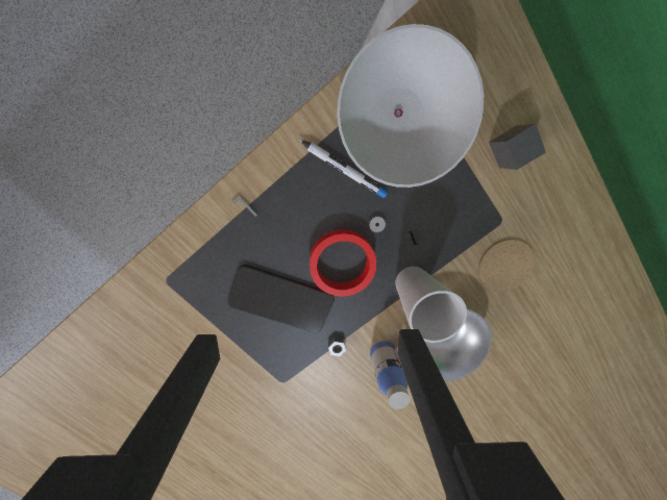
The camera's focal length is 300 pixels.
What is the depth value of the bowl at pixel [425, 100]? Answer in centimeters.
39cm
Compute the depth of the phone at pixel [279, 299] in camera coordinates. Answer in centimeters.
46cm
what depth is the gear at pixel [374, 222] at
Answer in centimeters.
43cm
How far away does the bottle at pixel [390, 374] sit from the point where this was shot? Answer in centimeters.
44cm
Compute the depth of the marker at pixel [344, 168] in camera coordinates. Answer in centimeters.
40cm
